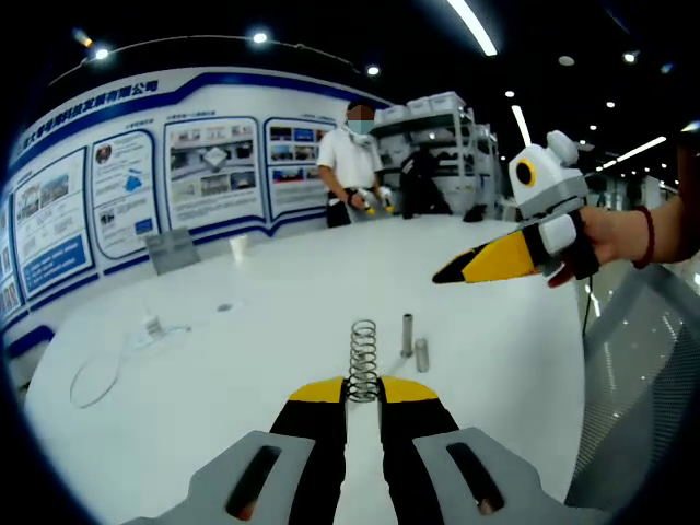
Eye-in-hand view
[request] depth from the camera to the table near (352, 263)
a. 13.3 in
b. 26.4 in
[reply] b
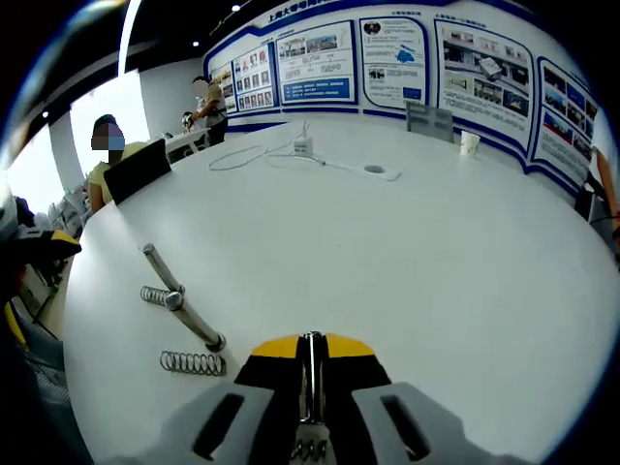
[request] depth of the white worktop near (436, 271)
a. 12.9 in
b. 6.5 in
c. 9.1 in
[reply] b
